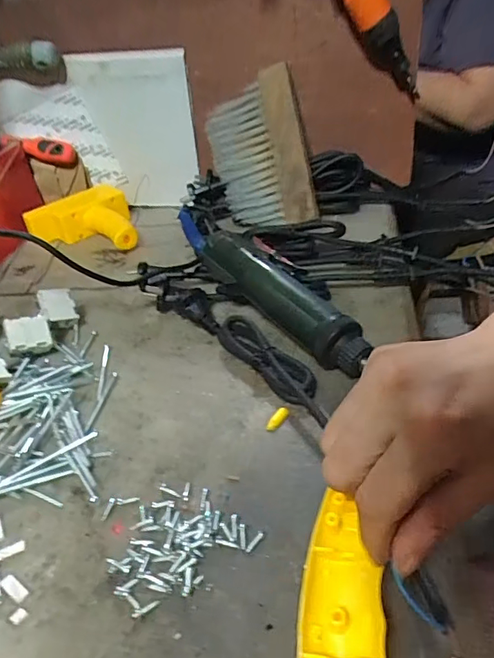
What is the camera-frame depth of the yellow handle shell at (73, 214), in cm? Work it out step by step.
Edge pixels: (22, 218), (137, 230)
Real size across the view ≈ 15.1 cm
Apparent size = √((137 − 22)² + (230 − 218)²) = 116 px
Focal length ≈ 500 px
Distance from the camera = focal length × real size / apparent size = 500 × 15.1 / 116 = 65.1 cm
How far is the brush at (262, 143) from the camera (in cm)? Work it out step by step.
Edge pixels: (262, 69), (295, 224)
Real size across the view ≈ 19.6 cm
Apparent size = √((295 − 262)² + (224 − 69)²) = 158 px
Distance from the camera = focal length × real size / apparent size = 500 × 19.6 / 158 = 62.0 cm
